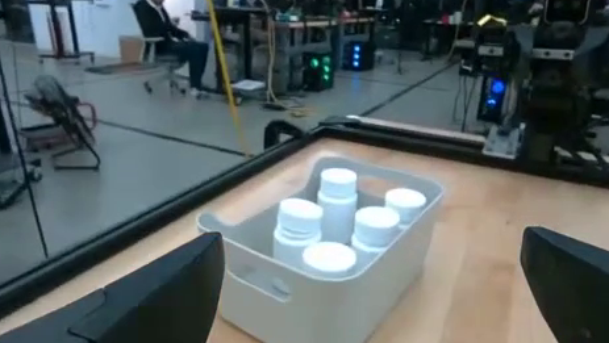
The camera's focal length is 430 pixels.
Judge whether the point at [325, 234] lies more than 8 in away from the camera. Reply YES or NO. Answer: YES.
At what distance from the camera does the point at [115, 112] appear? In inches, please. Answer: 166.8 in.
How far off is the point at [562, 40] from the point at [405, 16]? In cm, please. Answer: 601.1 cm.
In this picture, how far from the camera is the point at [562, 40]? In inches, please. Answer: 17.9 in.
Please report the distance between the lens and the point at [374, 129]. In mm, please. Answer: 797 mm.
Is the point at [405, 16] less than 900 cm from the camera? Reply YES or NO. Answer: YES.
